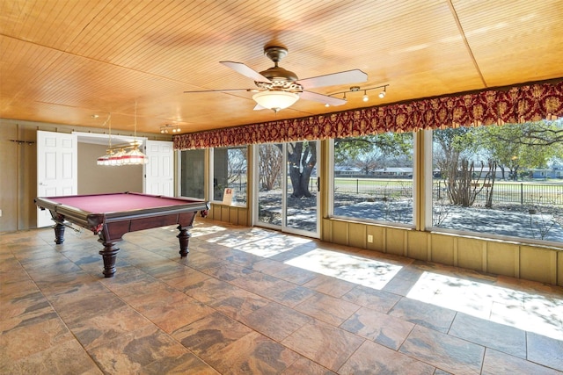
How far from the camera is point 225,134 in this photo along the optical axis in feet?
23.4

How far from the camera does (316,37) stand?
7.61 ft

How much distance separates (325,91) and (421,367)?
121 inches

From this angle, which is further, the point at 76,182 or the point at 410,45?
the point at 76,182

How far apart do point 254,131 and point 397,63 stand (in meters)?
3.95

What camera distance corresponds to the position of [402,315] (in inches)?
109

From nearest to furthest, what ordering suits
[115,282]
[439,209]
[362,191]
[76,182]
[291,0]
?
[291,0]
[115,282]
[439,209]
[362,191]
[76,182]

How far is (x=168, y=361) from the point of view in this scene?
210 cm

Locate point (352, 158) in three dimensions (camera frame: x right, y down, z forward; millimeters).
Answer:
(1305, -535, 5484)

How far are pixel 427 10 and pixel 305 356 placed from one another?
253 cm

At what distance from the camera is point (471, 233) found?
166 inches

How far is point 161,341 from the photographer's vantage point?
92.3 inches

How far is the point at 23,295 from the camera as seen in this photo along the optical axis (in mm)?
3111

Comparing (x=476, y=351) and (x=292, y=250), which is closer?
(x=476, y=351)

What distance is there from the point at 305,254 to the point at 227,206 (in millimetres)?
3325

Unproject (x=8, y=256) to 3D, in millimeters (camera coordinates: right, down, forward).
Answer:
(-4015, 1021, 4375)

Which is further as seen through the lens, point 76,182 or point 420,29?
point 76,182

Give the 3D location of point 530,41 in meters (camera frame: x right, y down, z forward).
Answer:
(2.00, -1.17, 2.38)

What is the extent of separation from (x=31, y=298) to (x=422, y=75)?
473 centimetres

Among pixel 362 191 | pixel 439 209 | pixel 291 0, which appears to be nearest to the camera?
pixel 291 0

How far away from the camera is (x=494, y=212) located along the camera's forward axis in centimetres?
417

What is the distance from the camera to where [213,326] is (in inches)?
102

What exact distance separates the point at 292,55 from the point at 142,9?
1.24 meters
